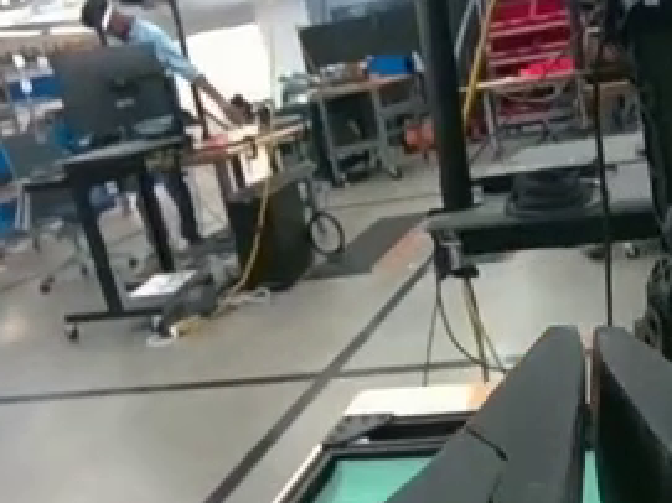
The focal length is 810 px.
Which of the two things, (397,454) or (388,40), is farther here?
(388,40)

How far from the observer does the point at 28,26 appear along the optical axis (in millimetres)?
5959

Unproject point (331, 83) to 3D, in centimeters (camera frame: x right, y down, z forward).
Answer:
(-2.1, -120.4, 583.4)

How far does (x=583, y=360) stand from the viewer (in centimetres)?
9.0

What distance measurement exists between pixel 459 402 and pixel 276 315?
348.7 cm

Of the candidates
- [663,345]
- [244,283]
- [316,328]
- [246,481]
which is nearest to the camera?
[663,345]

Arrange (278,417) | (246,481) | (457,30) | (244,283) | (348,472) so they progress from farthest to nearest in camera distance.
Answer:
(244,283) → (278,417) → (246,481) → (457,30) → (348,472)

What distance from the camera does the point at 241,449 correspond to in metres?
2.985

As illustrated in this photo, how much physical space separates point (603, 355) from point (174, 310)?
15.189ft

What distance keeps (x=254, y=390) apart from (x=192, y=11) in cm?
338.0

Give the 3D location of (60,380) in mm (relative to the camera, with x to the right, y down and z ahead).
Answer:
(-1246, 597, 4125)

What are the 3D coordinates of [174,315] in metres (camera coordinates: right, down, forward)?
(-0.836, 0.343, 4.634)

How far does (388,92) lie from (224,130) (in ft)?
4.541

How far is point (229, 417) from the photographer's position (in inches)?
128.72

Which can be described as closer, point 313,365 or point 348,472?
point 348,472

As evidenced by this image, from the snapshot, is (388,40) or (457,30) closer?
(457,30)

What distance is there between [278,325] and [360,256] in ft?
3.318

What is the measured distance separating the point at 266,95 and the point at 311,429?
10.753ft

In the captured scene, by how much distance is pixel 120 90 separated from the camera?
4.735 m

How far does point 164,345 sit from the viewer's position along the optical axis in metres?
4.268

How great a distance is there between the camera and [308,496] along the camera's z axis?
78.8 cm

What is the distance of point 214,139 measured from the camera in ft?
16.991

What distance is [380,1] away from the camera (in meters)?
5.848
